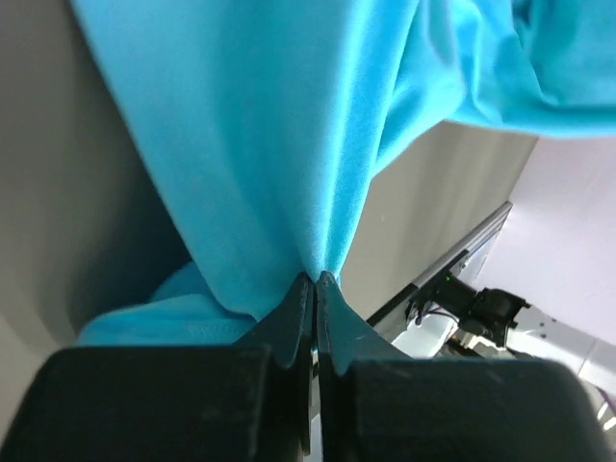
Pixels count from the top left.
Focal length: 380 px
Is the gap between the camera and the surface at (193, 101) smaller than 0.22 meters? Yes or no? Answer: Yes.
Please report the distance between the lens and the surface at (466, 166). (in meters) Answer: 0.491 meters.
